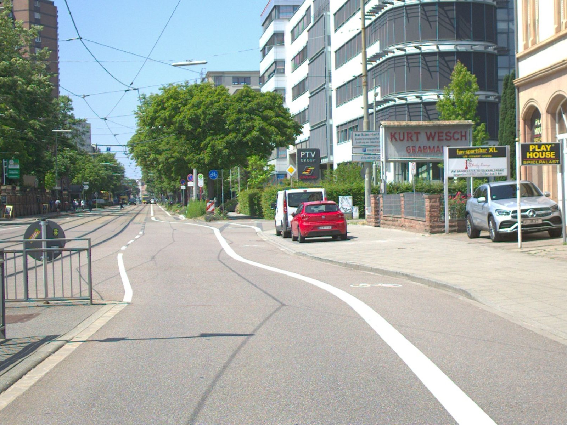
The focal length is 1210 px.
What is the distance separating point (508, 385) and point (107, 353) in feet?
13.3

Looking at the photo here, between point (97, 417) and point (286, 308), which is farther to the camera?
point (286, 308)

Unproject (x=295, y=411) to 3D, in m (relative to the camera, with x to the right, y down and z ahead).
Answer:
(0.08, 1.39, 8.55)

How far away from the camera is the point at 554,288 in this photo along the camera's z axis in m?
18.5

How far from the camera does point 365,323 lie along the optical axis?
14.8 meters

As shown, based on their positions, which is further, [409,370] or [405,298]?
[405,298]

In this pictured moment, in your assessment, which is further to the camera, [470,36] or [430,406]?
[470,36]

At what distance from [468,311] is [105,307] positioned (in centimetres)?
493

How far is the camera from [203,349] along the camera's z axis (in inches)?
475

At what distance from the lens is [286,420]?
822 cm

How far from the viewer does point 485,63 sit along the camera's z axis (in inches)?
2991

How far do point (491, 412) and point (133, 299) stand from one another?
10235 millimetres

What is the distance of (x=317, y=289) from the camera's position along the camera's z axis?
2044cm

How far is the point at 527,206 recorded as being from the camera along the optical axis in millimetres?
29094

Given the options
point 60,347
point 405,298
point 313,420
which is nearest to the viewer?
point 313,420

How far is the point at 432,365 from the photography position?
10.8 m

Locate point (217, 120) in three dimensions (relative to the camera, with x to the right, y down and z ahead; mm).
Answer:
(-4368, -6012, 79665)

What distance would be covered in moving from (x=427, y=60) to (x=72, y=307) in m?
61.5

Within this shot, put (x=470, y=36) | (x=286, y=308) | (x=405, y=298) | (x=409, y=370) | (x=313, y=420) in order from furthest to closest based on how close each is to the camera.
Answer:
(x=470, y=36) → (x=405, y=298) → (x=286, y=308) → (x=409, y=370) → (x=313, y=420)

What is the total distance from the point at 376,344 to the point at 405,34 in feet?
219

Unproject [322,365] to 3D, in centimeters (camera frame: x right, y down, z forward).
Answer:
(35, 136, 1089)

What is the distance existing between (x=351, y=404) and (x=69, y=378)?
2550 millimetres

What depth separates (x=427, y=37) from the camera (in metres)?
76.4
